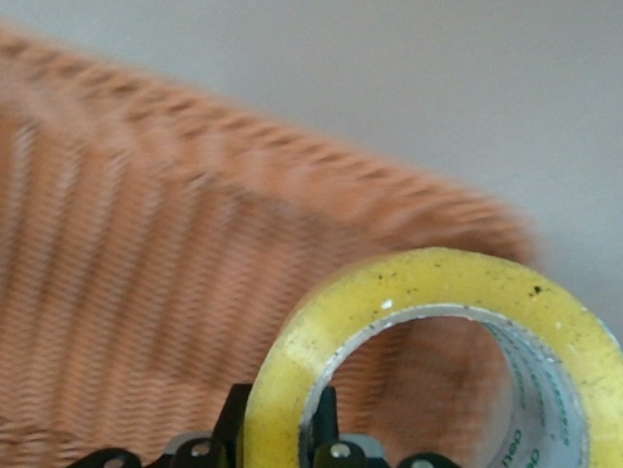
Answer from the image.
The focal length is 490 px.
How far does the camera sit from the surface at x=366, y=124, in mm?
The surface at x=366, y=124 lies at roughly 278 mm from the camera.
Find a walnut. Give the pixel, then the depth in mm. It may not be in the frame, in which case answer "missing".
missing
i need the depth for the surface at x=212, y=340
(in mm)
The camera is separated from the surface at x=212, y=340 by 285 mm.
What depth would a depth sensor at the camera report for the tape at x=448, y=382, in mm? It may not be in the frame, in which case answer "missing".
The camera is separated from the tape at x=448, y=382 by 241 mm.
